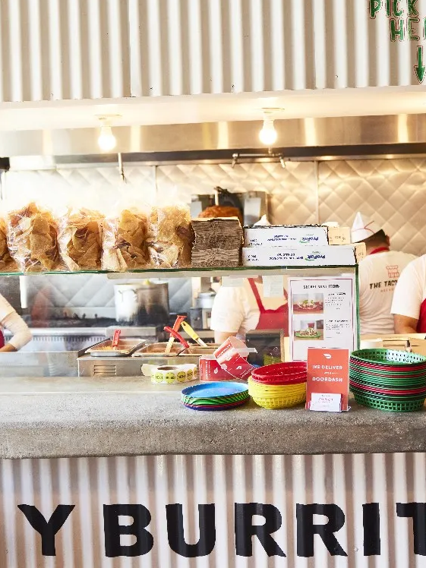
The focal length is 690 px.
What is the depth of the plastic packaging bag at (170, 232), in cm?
255.1
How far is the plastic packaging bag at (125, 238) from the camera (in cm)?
252.7
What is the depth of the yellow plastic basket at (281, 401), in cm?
232.2
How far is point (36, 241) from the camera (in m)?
2.541
